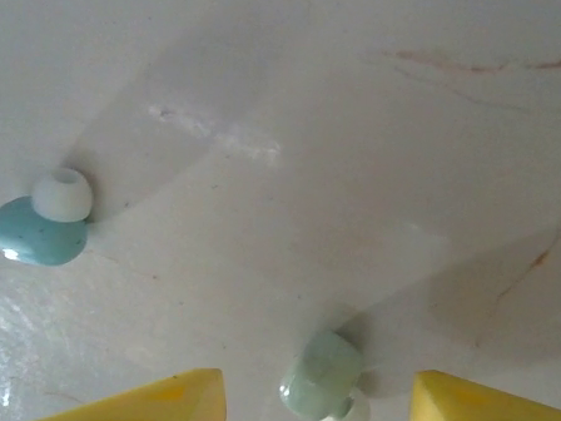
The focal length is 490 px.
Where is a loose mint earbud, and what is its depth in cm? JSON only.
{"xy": [323, 377], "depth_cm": 10.7}
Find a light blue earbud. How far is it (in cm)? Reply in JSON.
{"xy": [38, 229], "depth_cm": 10.9}
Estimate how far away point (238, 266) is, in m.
0.110
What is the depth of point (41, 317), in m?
0.144
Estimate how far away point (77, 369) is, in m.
0.151
